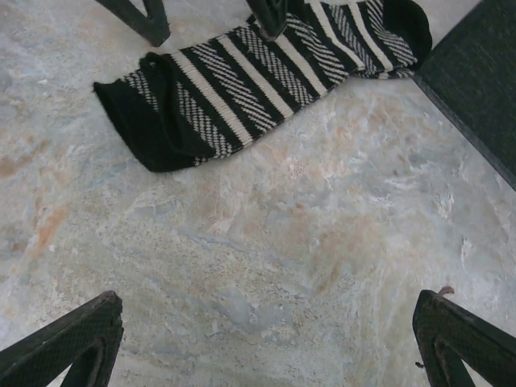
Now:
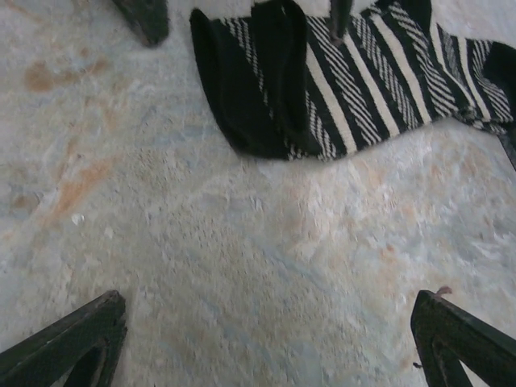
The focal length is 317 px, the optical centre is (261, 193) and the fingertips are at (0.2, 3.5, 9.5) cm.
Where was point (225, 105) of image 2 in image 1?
[136, 142]
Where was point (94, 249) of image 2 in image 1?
[68, 263]
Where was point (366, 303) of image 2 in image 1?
[281, 252]
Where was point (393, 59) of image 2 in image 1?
[281, 50]
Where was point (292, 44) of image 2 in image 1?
[165, 86]
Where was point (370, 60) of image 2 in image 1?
[258, 60]
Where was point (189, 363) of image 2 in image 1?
[146, 317]
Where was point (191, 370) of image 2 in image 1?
[148, 321]
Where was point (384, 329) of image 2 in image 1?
[300, 267]
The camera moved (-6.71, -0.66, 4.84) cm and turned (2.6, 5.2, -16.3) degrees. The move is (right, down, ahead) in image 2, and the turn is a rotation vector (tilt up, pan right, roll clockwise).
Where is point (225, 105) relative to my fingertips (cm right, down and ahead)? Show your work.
Match in image 1: (136, 142)
Lens distortion: small
Corrected for the turn = (136, 142) rotated by (-2.6, -5.2, 16.3) degrees = (121, 117)
Shift in x = 121 - 225 = -104 px
Pixels from centre = 121 - 261 = -140 px
Depth = (focal length * move right - pixels from centre * move ahead) / shift = (317 * (-6.71) - (-140) * 4.84) / (-104) = (-2127.07 - (-677.6)) / (-104) = -1449.47 / (-104) = 13.9 cm
Right of the camera = (x - centre x) * depth / focal length = (225 - 261) * 13.9 / 317 = -1.6 cm
Down from the camera = (y - centre y) * depth / focal length = (105 - 193) * 13.9 / 317 = -3.9 cm
Offset = (right, down, depth) - fingertips = (-1.6, -3.9, 13.9) - (0.2, 3.5, 9.5) = (-1.8, -7.4, 4.4) cm
Between the fingers? no
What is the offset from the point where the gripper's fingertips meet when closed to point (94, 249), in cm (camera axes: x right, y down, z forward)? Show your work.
Match in image 1: (68, 263)
Lens distortion: small
Corrected for the turn = (68, 263) rotated by (-2.6, -5.2, 16.3) degrees = (10, 217)
Shift in x = 10 - 94 = -84 px
Pixels from centre = 10 - 261 = -251 px
Depth = (focal length * move right - pixels from centre * move ahead) / shift = (317 * (-6.71) - (-251) * 4.84) / (-84) = (-2127.07 - (-1214.84)) / (-84) = -912.23 / (-84) = 10.9 cm
Right of the camera = (x - centre x) * depth / focal length = (94 - 261) * 10.9 / 317 = -5.7 cm
Down from the camera = (y - centre y) * depth / focal length = (249 - 193) * 10.9 / 317 = 1.9 cm
Offset = (right, down, depth) - fingertips = (-5.7, 1.9, 10.9) - (0.2, 3.5, 9.5) = (-5.9, -1.6, 1.4) cm
Between the fingers? no
